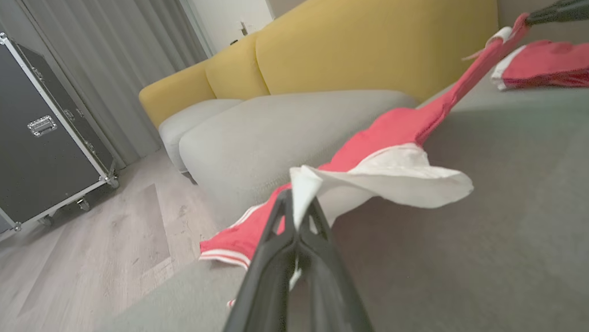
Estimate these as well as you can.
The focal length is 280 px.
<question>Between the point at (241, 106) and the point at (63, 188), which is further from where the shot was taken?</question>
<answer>point at (63, 188)</answer>
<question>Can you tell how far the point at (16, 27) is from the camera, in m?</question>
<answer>2.51</answer>
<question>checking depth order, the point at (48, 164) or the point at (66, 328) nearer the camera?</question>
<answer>point at (66, 328)</answer>
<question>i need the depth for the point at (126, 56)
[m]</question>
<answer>2.99</answer>
